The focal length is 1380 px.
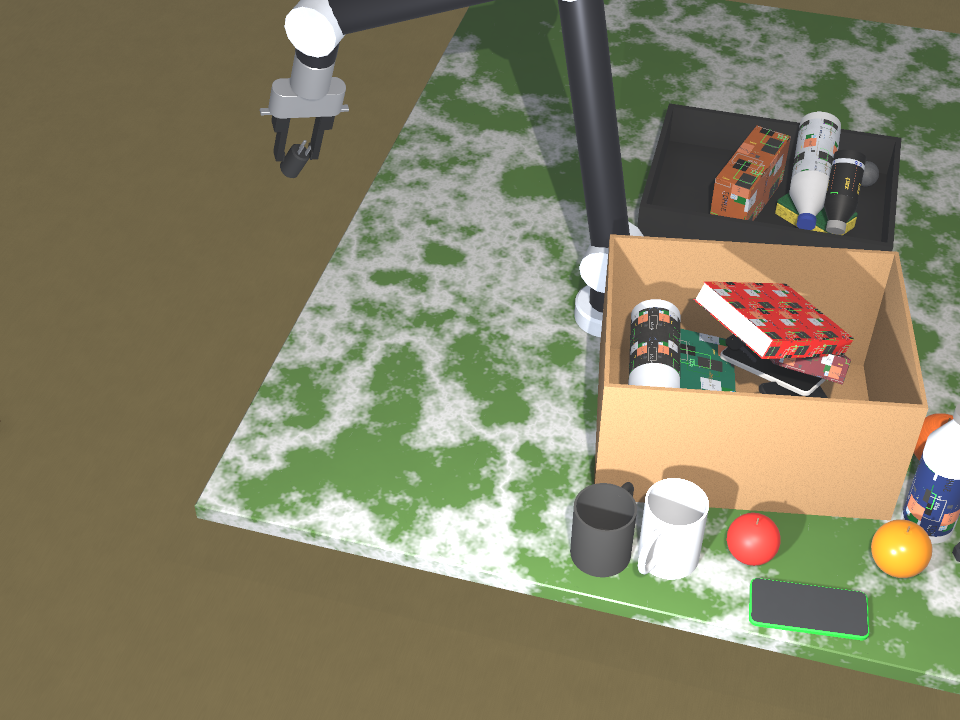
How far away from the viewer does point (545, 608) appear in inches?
98.05

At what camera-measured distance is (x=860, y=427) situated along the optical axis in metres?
1.739

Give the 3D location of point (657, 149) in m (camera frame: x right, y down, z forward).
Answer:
(0.300, -0.355, 2.329)

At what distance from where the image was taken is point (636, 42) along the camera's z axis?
2.706 m

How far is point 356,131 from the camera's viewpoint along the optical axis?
353.3 centimetres

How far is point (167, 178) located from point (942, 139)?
1.841 metres

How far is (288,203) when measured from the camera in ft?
10.899

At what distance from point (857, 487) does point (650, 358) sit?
32.0 centimetres

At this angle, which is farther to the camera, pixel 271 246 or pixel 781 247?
pixel 271 246

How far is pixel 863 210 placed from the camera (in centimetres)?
232.9

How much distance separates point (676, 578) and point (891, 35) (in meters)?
1.431

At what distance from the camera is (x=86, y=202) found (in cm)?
332.2

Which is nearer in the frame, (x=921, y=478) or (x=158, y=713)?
(x=921, y=478)

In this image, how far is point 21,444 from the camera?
2.768 metres

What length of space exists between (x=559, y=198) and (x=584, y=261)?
13.96 inches

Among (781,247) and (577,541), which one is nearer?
(577,541)

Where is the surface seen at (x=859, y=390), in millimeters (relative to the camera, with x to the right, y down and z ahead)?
(558, 45, 2028)
